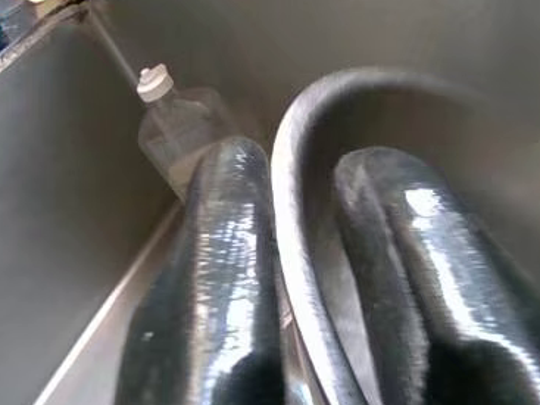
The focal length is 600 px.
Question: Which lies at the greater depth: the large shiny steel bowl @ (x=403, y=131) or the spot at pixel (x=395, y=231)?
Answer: the large shiny steel bowl @ (x=403, y=131)

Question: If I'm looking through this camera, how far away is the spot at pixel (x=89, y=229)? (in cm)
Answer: 52.1 cm

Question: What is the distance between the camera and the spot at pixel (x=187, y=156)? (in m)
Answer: 0.491 m

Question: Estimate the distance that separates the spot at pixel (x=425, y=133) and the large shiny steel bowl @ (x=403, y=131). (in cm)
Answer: 1.2 cm

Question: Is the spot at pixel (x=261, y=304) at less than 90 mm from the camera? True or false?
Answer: true

